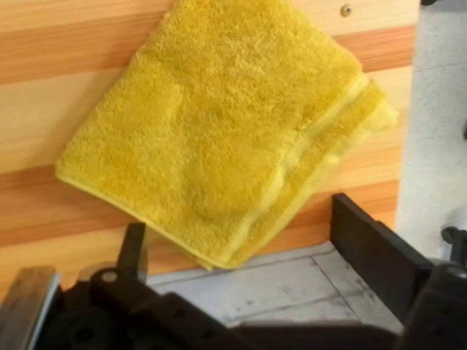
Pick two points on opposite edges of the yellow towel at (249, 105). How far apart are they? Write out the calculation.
True size: about 17.4 cm
Edges: (155, 228), (313, 25)
Apparent size = sqrt((313 - 155)^2 + (228 - 25)^2) = 257 px
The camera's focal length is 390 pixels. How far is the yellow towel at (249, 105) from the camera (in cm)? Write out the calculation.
Depth = focal length * true size / apparent size = 390 * 17.4 / 257 = 26.4 cm
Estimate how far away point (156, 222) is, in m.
0.29
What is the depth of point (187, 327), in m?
0.09
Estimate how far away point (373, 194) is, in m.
0.32
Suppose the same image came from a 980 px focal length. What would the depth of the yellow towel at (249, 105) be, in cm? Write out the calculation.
Depth = focal length * true size / apparent size = 980 * 17.4 / 257 = 66.4 cm
